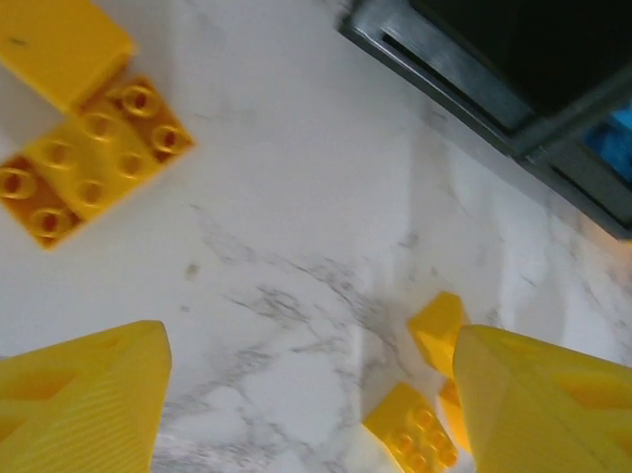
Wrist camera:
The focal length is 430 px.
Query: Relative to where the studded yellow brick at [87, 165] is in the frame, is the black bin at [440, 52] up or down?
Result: up
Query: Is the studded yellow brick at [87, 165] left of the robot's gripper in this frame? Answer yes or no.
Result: yes
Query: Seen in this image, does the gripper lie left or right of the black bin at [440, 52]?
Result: left
